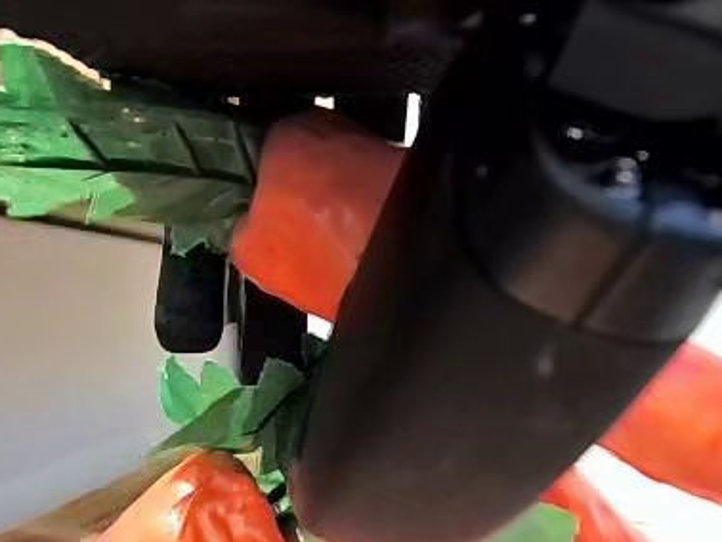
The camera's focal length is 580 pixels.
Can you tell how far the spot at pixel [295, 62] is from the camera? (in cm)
7 cm.
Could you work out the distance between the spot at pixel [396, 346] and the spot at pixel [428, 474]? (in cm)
2 cm.
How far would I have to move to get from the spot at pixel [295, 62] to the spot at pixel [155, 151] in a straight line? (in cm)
3 cm.
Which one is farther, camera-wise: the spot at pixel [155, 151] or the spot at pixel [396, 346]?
The spot at pixel [155, 151].
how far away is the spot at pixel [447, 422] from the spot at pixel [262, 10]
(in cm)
5 cm.
